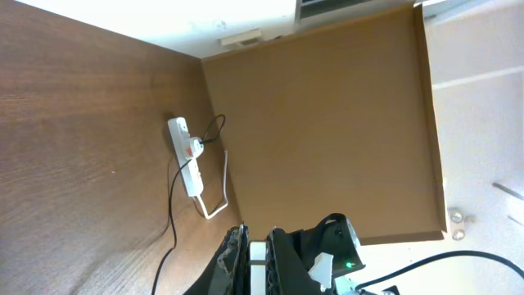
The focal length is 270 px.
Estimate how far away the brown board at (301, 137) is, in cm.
99.1
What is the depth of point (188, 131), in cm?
77.2
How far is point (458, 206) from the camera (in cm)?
258.9
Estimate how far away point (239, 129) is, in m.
1.059
